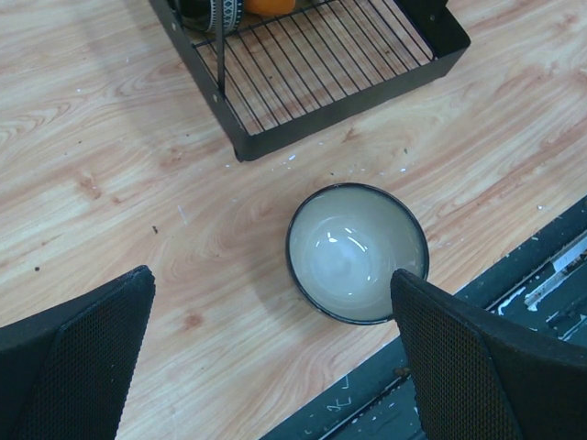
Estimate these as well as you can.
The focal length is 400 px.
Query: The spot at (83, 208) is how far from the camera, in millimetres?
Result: The range from the camera to the spot at (83, 208) is 374 millimetres.
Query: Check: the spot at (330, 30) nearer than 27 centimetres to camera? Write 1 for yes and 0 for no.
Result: 0
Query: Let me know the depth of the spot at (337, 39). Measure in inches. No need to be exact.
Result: Along the camera's viewing axis, the spot at (337, 39) is 20 inches out.
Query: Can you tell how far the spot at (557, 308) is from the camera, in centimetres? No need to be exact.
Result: From where the picture was taken, the spot at (557, 308) is about 42 centimetres away.
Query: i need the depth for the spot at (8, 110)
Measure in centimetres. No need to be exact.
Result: From the lens, the spot at (8, 110) is about 40 centimetres away.
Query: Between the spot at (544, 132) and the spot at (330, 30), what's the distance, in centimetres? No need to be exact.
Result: The distance from the spot at (544, 132) to the spot at (330, 30) is 29 centimetres.
